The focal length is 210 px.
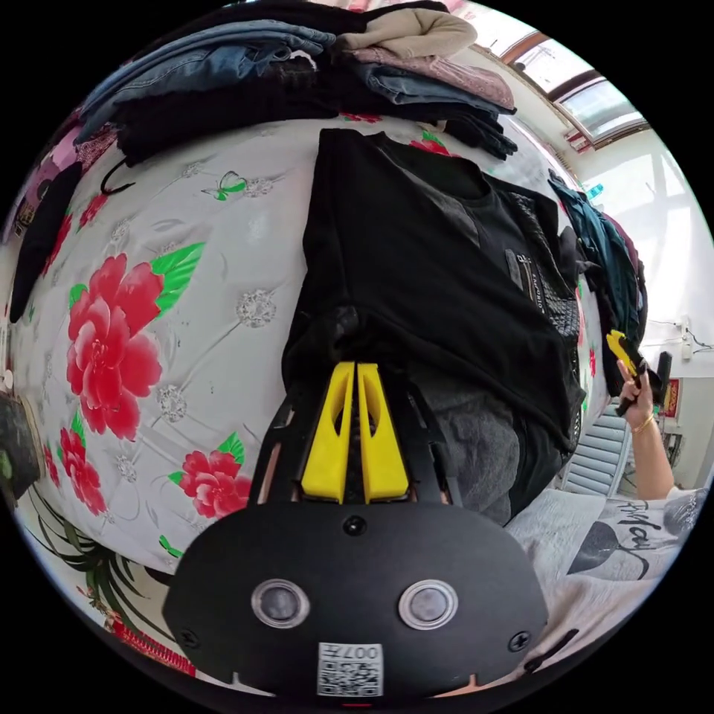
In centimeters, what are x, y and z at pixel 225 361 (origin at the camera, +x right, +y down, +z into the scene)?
(-10.5, -0.2, 14.5)

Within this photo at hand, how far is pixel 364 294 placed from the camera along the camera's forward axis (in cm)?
16.6

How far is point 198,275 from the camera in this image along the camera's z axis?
13.8 centimetres

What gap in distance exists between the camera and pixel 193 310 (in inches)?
5.39

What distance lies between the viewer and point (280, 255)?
15.7 cm

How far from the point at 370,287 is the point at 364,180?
110mm

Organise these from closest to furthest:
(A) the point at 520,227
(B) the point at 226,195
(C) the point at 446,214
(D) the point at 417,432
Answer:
(D) the point at 417,432 < (B) the point at 226,195 < (C) the point at 446,214 < (A) the point at 520,227

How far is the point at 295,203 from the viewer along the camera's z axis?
0.529ft

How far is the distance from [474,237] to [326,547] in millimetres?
287

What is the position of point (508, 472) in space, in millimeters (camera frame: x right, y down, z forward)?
(176, 129, 187)

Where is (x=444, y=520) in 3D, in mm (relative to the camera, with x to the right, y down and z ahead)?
(24, 44, 45)

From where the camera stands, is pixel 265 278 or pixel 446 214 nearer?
pixel 265 278

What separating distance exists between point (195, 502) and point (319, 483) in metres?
0.173

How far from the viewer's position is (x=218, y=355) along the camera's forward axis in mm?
143

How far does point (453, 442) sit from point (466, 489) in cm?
5.5

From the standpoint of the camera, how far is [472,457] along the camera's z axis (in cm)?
17.7

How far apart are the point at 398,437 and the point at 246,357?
129mm

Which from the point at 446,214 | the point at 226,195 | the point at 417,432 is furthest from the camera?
the point at 446,214

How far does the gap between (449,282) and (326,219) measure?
125 millimetres

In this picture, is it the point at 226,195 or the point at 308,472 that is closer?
the point at 308,472

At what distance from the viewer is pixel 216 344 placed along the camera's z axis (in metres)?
0.142

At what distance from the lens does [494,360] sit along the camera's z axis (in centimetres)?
18.4

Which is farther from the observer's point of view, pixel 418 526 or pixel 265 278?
pixel 265 278
